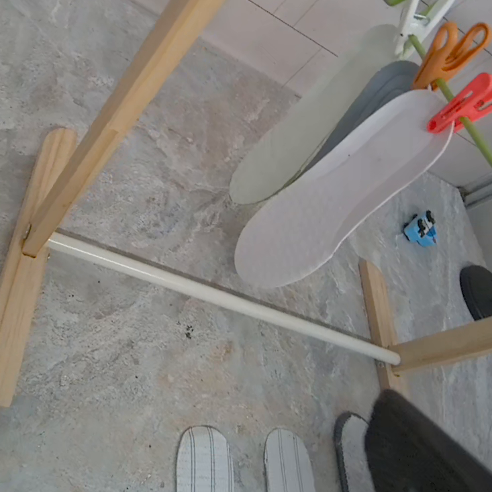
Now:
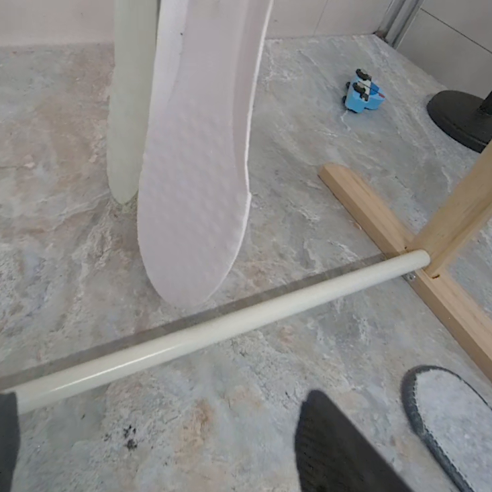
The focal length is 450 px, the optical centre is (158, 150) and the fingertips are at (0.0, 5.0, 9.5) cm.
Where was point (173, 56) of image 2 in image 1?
[336, 162]
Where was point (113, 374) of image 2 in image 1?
[195, 294]
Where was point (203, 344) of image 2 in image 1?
[245, 313]
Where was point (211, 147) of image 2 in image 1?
[325, 219]
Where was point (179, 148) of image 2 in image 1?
[306, 206]
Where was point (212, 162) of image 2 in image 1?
[321, 227]
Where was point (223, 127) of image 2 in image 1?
[339, 216]
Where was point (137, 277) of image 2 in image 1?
[225, 252]
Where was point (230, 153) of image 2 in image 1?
[334, 232]
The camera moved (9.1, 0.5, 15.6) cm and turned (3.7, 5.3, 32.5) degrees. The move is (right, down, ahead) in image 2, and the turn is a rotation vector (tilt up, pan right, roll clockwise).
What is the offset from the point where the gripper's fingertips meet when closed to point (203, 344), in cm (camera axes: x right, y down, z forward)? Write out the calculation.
Same point in image 1: (245, 313)
Lens distortion: small, but non-square pixels can throw off triangulation
Depth by eye ≈ 27.0 cm
Right of the camera ≈ 2.7 cm
Down from the camera ≈ 10.9 cm
Offset = (right, down, depth) - fingertips = (2.7, 10.9, 27.0) - (0.0, 5.0, 9.5) = (2.7, 5.9, 17.5) cm
If I closed now, would that point be between the fingertips? no
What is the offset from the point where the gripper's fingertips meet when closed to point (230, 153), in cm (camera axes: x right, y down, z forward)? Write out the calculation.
Same point in image 1: (334, 232)
Lens distortion: small
Without the rotation = (334, 232) rotated by (-3.7, -5.3, -32.5) degrees = (314, 164)
Parallax in x = 314 - 230 = 84 px
Pixels from centre = 314 - 158 = 156 px
Depth = (focal length · move right - pixels from centre · move ahead) / parallax = (450 · 9.1 - 156 · 15.6) / 84 = (4095 - 2433.6) / 84 = 1661.4 / 84 = 19.8 cm
Right of the camera = (x - centre x) · depth / focal length = (230 - 158) · 19.8 / 450 = 3.2 cm
Down from the camera = (y - centre y) · depth / focal length = (153 - 150) · 19.8 / 450 = 0.1 cm
Offset = (right, down, depth) - fingertips = (3.2, 0.1, 19.8) - (0.0, 5.0, 9.5) = (3.2, -4.9, 10.3) cm
If I closed now, would that point be between the fingertips? no
